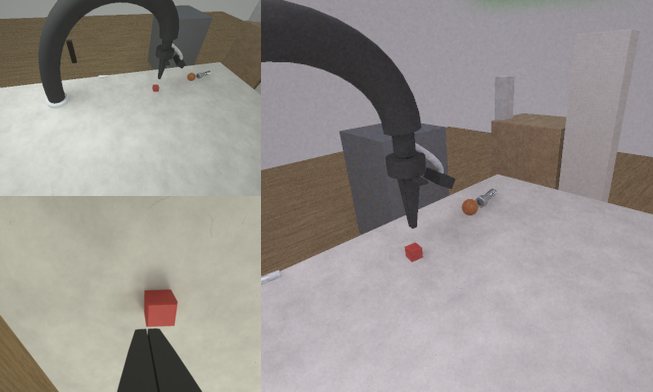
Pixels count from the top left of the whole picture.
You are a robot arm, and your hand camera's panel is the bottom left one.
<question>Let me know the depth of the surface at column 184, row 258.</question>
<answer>13.4 centimetres</answer>
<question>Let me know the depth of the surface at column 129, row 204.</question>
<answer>11.4 centimetres</answer>
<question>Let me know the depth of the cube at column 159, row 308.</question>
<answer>12.8 centimetres</answer>
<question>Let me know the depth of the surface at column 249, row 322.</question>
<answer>17.0 centimetres</answer>
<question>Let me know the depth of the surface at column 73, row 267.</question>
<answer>13.7 centimetres</answer>
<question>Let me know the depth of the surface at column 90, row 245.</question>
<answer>12.8 centimetres</answer>
